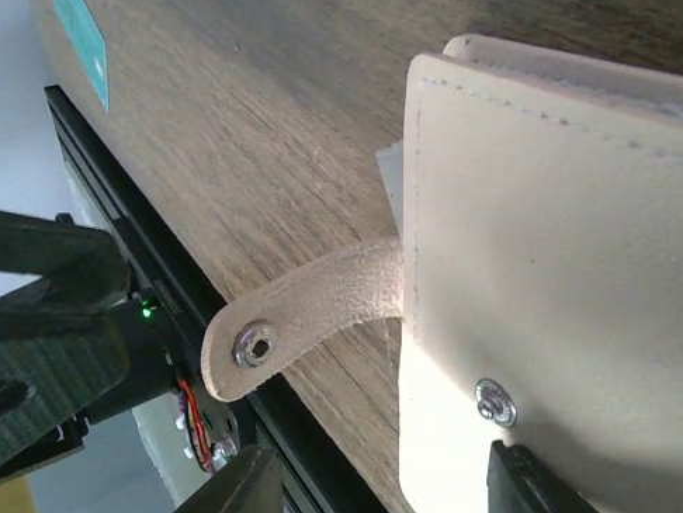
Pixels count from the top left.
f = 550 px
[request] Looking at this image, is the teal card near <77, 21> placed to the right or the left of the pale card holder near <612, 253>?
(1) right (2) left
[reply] 2
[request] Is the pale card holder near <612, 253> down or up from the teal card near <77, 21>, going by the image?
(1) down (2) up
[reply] 1
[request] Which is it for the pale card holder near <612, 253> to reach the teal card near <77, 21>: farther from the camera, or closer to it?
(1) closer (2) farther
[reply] 2
